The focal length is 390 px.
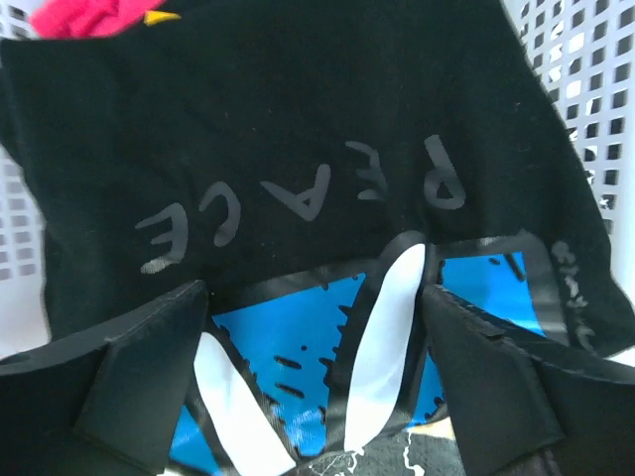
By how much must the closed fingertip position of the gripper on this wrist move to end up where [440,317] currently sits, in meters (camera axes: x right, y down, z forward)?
(0.042, 0.006, -0.020)

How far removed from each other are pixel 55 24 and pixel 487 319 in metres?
0.288

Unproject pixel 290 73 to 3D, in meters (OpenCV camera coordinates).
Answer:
(-0.013, -0.077, 0.176)

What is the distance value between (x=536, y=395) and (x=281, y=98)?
0.152 meters

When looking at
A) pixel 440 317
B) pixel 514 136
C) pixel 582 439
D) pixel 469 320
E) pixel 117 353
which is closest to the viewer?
pixel 582 439

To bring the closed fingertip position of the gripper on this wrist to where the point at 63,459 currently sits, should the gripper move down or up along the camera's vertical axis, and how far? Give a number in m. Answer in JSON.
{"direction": "down", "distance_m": 0.020}

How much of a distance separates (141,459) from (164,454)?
16 mm

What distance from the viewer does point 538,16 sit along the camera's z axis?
0.187 meters

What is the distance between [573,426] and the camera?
62mm

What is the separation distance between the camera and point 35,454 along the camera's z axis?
0.063 meters

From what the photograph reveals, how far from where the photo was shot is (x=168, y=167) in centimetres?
18.2

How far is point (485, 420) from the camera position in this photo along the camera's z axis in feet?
0.308

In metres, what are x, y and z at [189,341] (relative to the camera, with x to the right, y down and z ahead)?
(-0.043, 0.033, 0.128)

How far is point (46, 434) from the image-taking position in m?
0.063

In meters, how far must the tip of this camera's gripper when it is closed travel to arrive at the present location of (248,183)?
0.060

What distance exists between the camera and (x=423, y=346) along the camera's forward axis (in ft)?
0.509

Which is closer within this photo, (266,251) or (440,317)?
(440,317)

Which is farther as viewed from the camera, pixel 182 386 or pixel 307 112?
pixel 307 112

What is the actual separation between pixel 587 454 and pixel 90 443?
0.292 ft

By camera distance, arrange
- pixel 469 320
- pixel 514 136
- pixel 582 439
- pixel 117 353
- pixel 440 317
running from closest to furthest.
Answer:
pixel 582 439 → pixel 117 353 → pixel 469 320 → pixel 440 317 → pixel 514 136

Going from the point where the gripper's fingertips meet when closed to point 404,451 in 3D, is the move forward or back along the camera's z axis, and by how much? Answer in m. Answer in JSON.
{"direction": "forward", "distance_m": 0.147}

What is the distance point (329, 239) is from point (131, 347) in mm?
97

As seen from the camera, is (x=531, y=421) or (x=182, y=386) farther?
(x=182, y=386)

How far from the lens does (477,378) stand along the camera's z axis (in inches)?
3.90

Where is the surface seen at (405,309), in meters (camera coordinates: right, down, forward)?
(0.034, 0.027, 0.154)

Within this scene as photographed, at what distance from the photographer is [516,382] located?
0.079 metres

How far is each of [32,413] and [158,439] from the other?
5.3 cm
